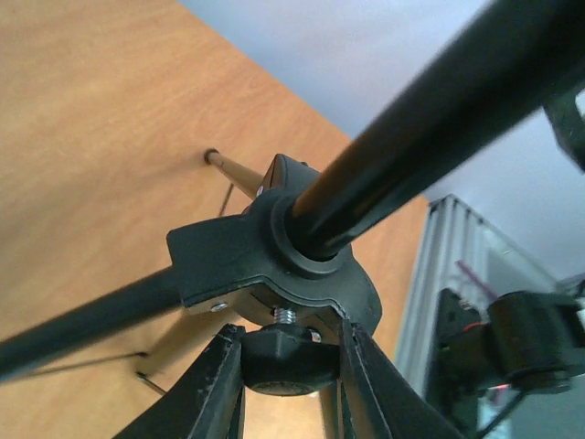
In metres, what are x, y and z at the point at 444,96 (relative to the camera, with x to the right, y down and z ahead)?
(0.028, -0.022, 0.064)

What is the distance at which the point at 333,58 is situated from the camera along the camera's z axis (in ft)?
1.836

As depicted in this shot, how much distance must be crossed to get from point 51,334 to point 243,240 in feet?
0.215

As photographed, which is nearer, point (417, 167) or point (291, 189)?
point (417, 167)

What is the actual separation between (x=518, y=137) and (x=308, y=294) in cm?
57.3

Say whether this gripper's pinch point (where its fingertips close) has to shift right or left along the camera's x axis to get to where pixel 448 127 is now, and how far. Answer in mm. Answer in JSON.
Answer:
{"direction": "right", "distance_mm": 29}

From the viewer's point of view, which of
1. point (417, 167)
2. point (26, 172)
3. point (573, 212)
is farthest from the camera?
point (573, 212)

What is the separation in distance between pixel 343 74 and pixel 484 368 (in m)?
0.449

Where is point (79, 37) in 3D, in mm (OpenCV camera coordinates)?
(-251, -214, 424)

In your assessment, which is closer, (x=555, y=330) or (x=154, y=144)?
(x=555, y=330)

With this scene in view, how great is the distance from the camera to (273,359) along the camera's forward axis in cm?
8.2

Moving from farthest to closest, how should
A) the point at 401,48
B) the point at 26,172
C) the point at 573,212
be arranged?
the point at 573,212 > the point at 401,48 > the point at 26,172

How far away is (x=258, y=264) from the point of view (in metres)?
0.098

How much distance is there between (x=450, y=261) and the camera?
538 mm

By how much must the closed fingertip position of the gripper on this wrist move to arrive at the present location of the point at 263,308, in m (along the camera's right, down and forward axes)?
(-0.008, -0.007, 0.009)

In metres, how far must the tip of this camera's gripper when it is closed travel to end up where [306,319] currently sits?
0.012

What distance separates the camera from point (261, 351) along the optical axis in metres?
0.082

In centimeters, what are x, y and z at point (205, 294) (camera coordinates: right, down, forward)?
(-2.2, 2.0, 9.2)

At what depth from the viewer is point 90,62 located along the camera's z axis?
412 mm

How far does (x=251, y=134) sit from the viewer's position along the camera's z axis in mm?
478

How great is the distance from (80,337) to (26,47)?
41.6 centimetres

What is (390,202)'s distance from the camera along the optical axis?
3.23 inches

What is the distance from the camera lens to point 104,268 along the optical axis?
0.995 ft

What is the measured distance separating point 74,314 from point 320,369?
76 mm

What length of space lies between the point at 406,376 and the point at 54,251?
37.2 cm

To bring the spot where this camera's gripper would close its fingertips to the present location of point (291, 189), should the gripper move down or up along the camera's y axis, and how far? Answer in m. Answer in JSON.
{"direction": "up", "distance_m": 0.042}
